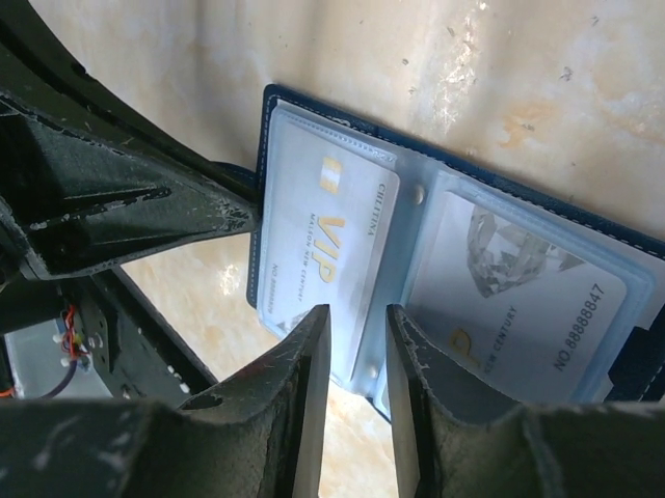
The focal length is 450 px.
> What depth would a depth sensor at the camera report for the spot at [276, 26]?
168 millimetres.
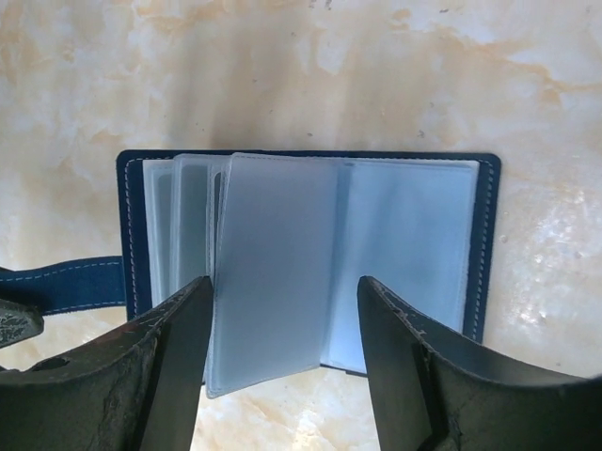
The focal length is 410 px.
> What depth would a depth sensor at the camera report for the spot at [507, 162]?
160 millimetres.
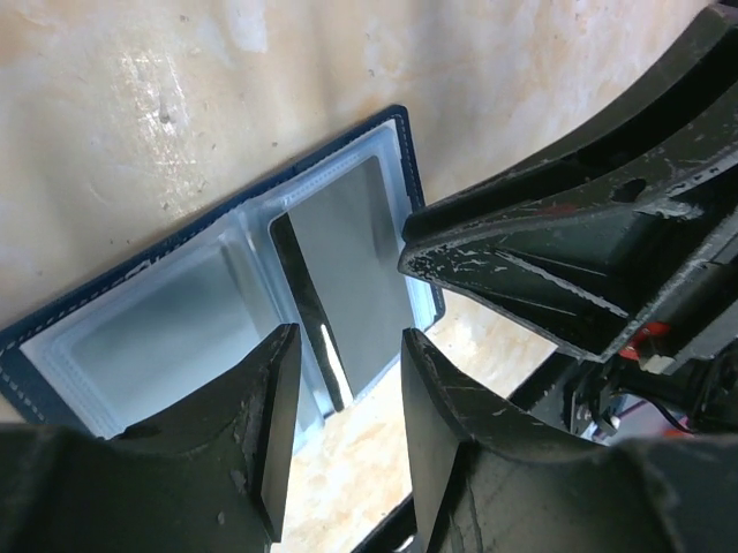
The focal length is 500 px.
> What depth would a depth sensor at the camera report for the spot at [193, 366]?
156 millimetres.
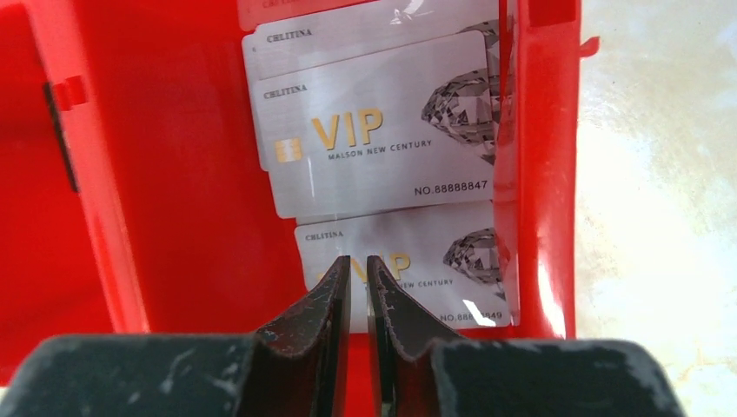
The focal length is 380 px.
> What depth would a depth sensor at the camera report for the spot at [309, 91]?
141 millimetres.
